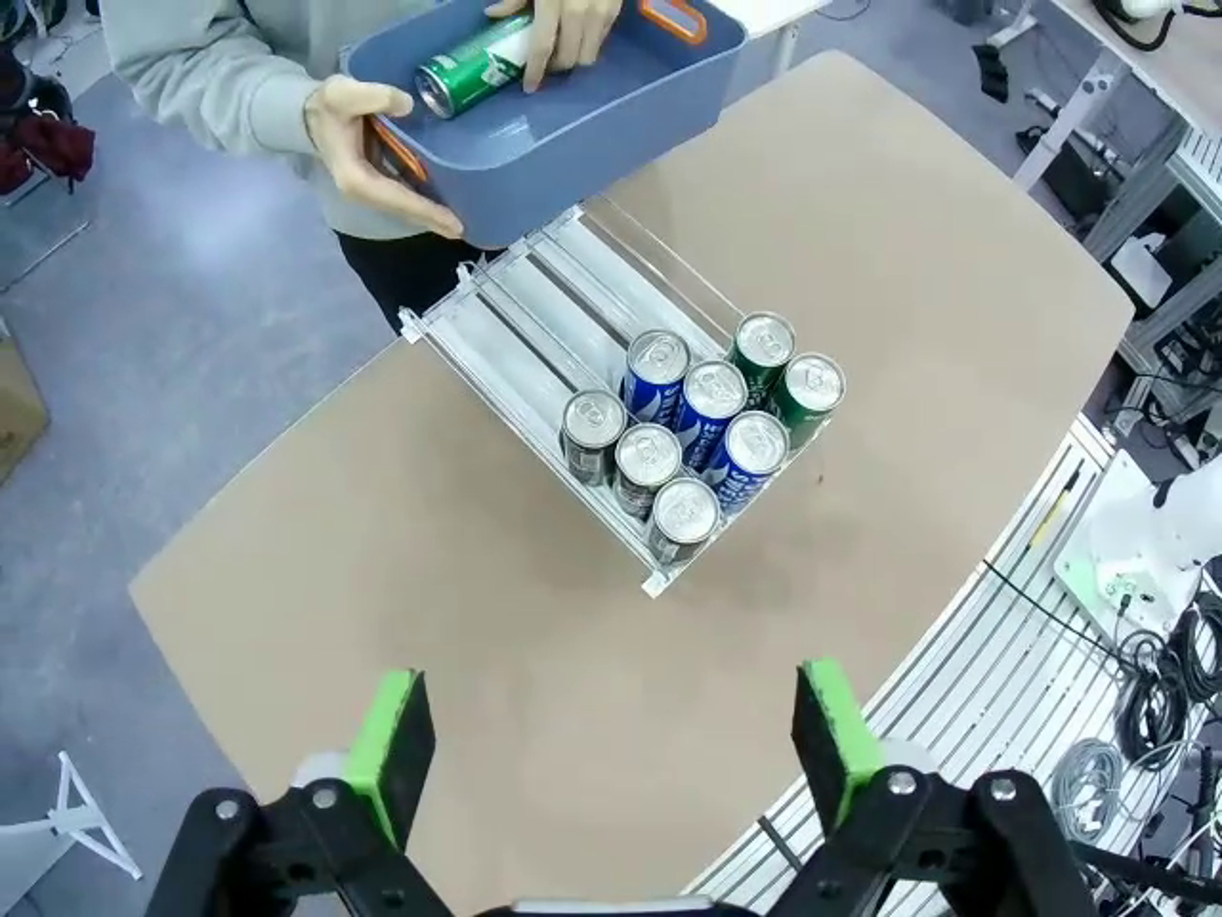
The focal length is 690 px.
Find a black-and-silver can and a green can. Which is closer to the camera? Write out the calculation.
Black-and-silver can: pixel (596, 419), depth ≈ 54.7 cm
Green can: pixel (461, 77), depth ≈ 46.8 cm
Depths: 46.8 < 54.7
Answer: green can
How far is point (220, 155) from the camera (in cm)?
188.6
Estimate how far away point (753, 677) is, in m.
0.61
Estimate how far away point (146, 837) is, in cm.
124.6
